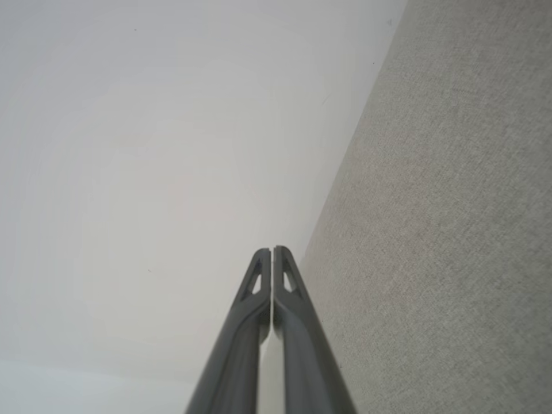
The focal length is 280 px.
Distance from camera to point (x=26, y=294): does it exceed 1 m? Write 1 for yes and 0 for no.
0
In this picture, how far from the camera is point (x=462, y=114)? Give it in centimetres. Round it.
Estimated at 20 cm.
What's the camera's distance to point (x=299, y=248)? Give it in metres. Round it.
Close to 0.73 m.
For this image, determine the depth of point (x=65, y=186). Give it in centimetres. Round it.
Close to 55 cm.
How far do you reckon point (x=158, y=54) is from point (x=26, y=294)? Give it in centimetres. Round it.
Straight line: 65 cm.
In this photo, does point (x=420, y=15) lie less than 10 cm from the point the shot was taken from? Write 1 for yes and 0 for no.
0
